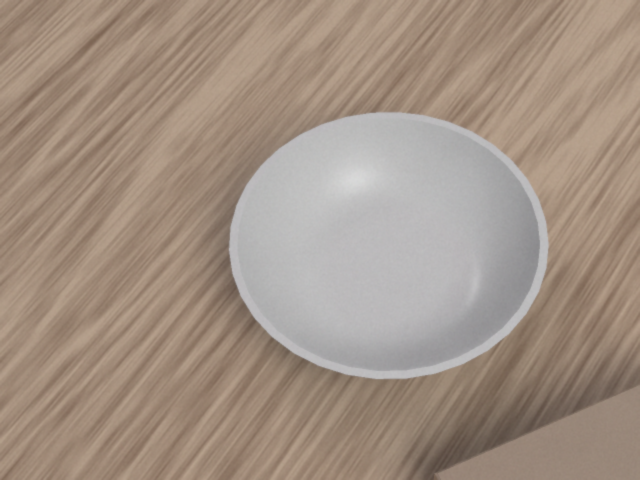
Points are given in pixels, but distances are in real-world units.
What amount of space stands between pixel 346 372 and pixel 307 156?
9.9 cm

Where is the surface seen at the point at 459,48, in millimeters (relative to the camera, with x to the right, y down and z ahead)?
(61, -84, 521)

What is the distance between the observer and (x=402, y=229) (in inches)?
18.33

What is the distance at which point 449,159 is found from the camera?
466 mm

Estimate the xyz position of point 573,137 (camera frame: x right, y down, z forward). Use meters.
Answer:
(0.104, -0.042, 0.491)

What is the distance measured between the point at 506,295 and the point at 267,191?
99mm

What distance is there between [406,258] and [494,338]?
0.202 ft

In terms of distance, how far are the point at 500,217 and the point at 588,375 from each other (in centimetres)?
6.8

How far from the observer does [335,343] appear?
43.5cm

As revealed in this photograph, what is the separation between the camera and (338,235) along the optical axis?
46.6 centimetres

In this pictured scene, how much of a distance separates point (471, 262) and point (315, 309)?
6.3cm

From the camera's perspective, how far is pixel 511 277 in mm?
438

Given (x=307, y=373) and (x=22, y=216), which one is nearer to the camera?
(x=307, y=373)

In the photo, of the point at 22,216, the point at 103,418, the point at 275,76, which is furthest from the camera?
the point at 275,76

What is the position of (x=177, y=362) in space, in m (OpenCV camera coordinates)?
(-0.053, 0.045, 0.443)

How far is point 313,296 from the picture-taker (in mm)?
451

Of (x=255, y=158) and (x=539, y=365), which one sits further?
(x=255, y=158)

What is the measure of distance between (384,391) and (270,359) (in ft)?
0.14

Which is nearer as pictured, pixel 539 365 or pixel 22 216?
pixel 539 365

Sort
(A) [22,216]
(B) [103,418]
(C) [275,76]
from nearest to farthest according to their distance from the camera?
(B) [103,418]
(A) [22,216]
(C) [275,76]

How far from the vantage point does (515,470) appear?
382 millimetres

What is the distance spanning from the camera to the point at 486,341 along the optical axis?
16.12 inches

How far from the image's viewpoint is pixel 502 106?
50.2cm
